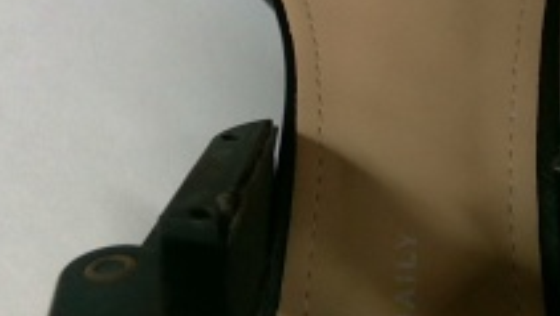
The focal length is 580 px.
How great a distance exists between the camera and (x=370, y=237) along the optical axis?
0.086 metres

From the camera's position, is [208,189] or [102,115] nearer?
[208,189]

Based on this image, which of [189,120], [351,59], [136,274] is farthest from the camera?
[189,120]

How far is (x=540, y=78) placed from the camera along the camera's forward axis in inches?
3.32

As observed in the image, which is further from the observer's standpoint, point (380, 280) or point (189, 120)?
point (189, 120)

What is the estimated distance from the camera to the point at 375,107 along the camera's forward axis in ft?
0.288

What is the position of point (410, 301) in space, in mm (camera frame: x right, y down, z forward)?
(19, 21, 84)

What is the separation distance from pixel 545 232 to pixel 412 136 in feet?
0.081

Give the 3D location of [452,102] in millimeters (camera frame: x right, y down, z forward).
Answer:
(27, -9, 86)

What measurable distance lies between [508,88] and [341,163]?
0.093 feet

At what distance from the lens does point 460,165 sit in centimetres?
8.5

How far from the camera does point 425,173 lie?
85mm

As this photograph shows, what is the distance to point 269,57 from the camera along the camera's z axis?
14.3 centimetres

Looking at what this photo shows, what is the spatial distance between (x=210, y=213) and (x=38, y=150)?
0.101 metres

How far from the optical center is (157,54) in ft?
0.492

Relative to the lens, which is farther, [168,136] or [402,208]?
[168,136]

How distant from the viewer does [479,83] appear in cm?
8.6

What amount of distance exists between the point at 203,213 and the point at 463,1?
0.051 metres

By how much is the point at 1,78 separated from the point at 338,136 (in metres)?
0.111

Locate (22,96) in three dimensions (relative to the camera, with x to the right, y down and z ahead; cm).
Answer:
(-6.6, -1.6, 16.0)

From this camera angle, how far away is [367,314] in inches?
3.33

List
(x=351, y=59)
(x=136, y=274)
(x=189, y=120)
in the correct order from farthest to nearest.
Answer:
(x=189, y=120) > (x=351, y=59) > (x=136, y=274)

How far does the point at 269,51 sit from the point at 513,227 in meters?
0.080
